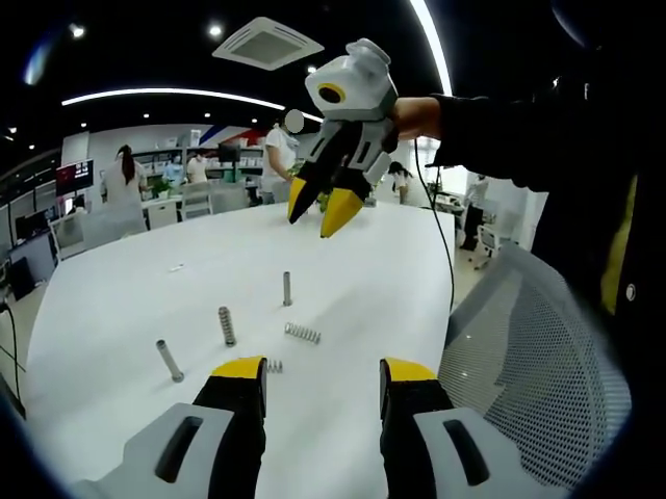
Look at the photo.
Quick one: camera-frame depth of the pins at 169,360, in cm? 17.3 cm or so.
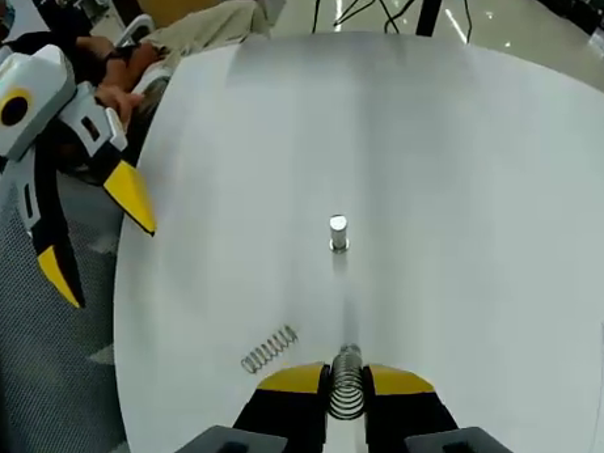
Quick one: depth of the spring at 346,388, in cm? 9.7 cm or so.
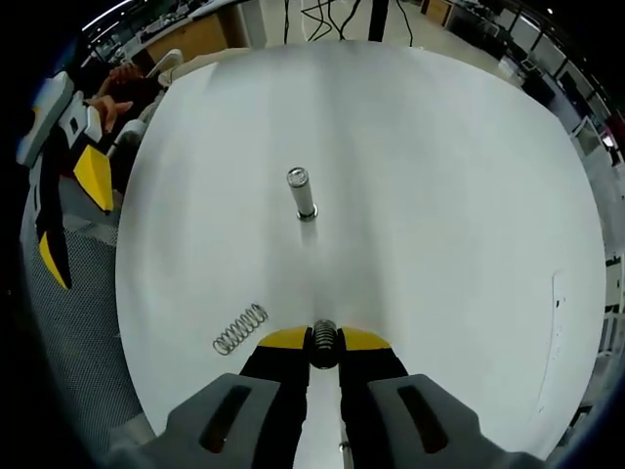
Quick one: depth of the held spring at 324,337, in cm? 10.7 cm or so.
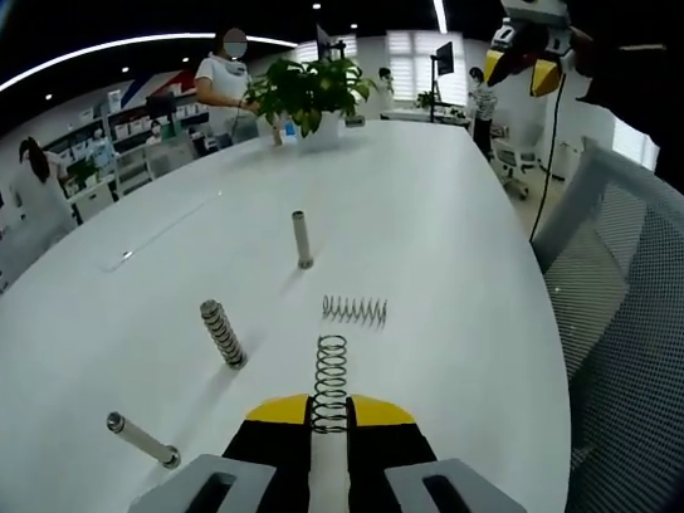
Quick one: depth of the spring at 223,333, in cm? 15.5 cm or so.
